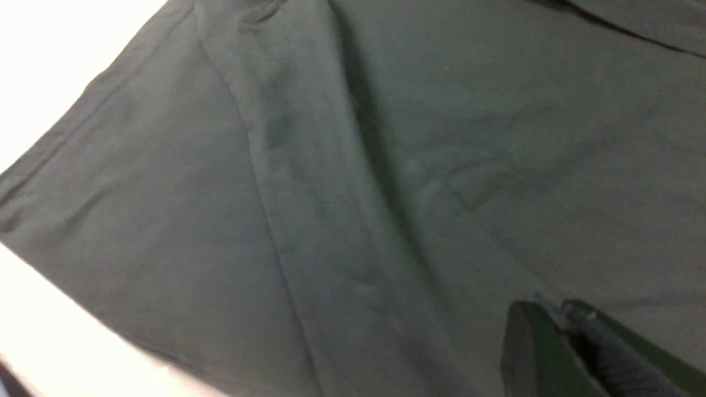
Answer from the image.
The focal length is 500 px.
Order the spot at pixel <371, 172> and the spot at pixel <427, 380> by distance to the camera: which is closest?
The spot at pixel <427, 380> is nearer.

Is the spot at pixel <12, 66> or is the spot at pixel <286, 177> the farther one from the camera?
The spot at pixel <12, 66> is the more distant one.

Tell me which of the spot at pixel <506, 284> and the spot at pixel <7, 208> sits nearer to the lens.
The spot at pixel <506, 284> is closest.

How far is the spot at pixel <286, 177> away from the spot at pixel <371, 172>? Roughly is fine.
~7 cm

